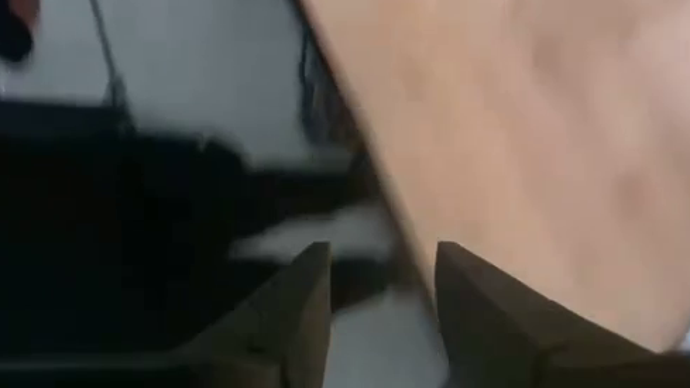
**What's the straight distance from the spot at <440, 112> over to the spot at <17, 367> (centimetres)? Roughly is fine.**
Approximately 35 cm.

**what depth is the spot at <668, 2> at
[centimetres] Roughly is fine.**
Somewhere near 26 cm.

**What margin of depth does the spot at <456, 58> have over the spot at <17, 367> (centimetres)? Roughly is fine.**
Close to 32 cm.

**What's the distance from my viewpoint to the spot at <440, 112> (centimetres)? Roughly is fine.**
Maybe 36 cm.

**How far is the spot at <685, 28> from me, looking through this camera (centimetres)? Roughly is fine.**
26 cm from the camera.

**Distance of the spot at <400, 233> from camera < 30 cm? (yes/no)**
No.

